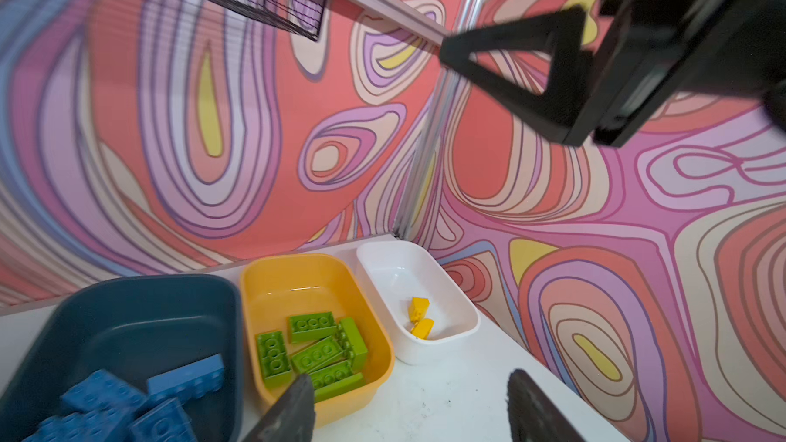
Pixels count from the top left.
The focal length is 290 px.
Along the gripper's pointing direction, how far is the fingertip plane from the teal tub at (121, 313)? 8.6 inches
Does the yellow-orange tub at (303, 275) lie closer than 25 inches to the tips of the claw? Yes
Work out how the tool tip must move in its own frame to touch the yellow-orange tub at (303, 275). 6.9 inches left / 8.3 inches down / 14.0 inches forward
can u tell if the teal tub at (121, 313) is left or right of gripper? Left
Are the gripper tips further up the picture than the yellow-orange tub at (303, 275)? No
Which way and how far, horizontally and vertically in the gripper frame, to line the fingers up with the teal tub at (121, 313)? 13.7 inches left / 6.4 inches down
